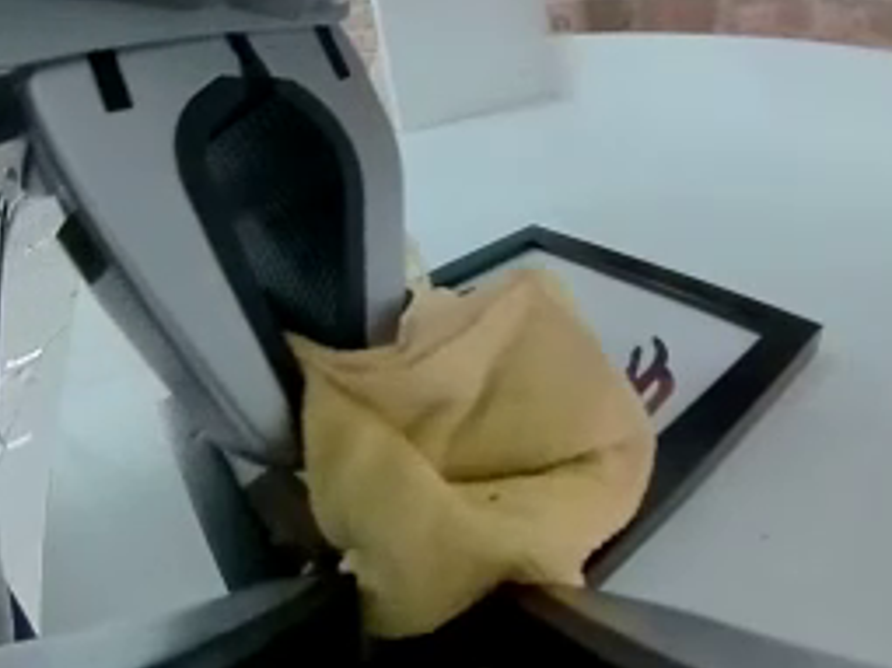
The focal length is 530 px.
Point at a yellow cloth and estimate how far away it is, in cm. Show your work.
Position in the image: (477, 456)
Endpoints: (312, 497), (635, 391)
Apparent span = sqrt((635 - 312)^2 + (497 - 391)^2) = 340 px
Real span ≈ 7.9 cm
Depth = focal length * real span / apparent span = 530 * 7.9 / 340 = 12.3 cm
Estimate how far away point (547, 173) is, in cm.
40.0
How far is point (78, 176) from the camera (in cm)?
9.0
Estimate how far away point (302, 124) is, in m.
0.136
